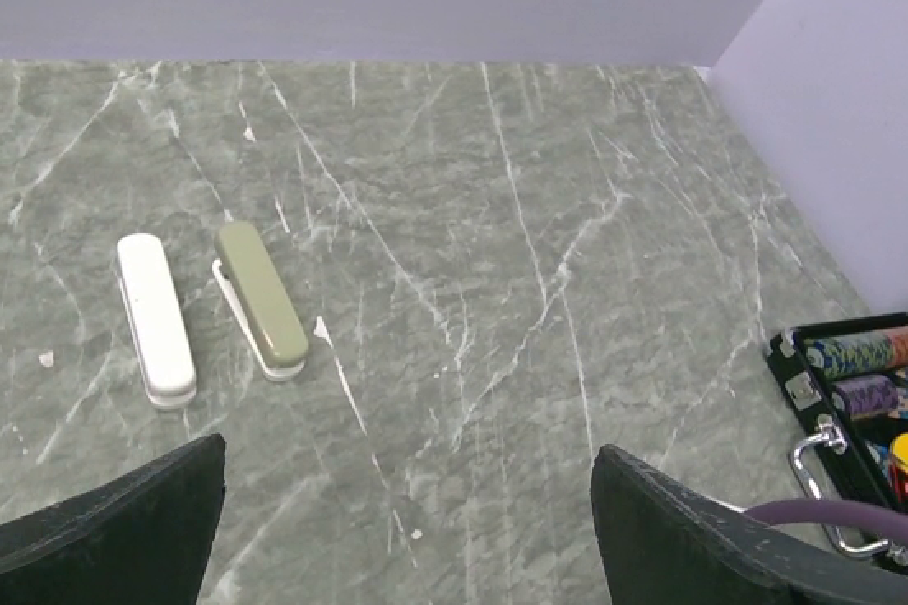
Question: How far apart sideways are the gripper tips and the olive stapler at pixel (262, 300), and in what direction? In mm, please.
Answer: 107 millimeters to the left

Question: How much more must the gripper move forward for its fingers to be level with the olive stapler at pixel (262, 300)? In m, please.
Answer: approx. 0.223 meters

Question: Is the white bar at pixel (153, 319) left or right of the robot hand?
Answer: left

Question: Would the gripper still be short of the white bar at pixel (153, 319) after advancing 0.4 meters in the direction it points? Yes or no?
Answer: no

